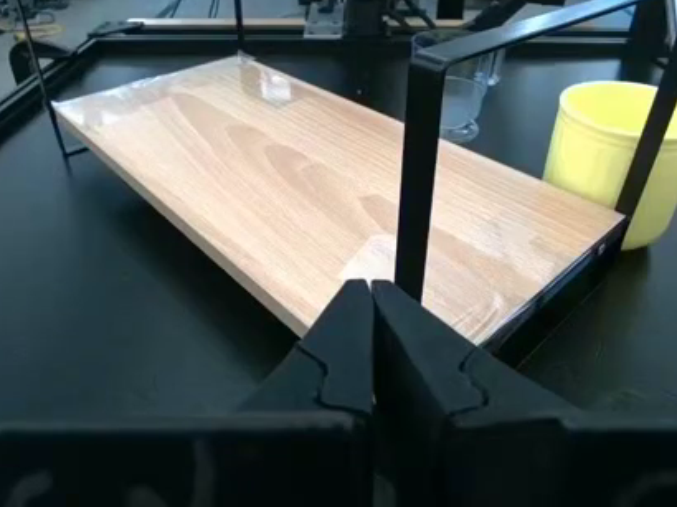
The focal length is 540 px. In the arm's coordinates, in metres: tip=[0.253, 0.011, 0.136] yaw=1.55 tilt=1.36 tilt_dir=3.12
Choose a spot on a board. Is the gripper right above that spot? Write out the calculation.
Board: at (317, 184)
Spot straight below the gripper: below the picture
Gap right in the picture ~ -0.014 m
Gap up in the picture ~ 0.229 m
Picture right, in the arm's axes = (cos(yaw), sin(yaw)) = (cos(1.55), sin(1.55)) = (0.021, 1.000)
Picture up, in the arm's axes = (-sin(yaw), cos(yaw)) = (-1.000, 0.021)
Move = gap right * picture right + gap up * picture up = -0.014 * (0.021, 1.000) + 0.229 * (-1.000, 0.021) = (-0.229, -0.009) m
Target = tip + move = (0.253, 0.011) + (-0.229, -0.009) = (0.024, 0.002) m
Distance to move = sqrt((-0.229)**2 + (-0.009)**2) = 0.229 m
Lined up (within 0.02 m)? 0.229 >= 0.02, so no
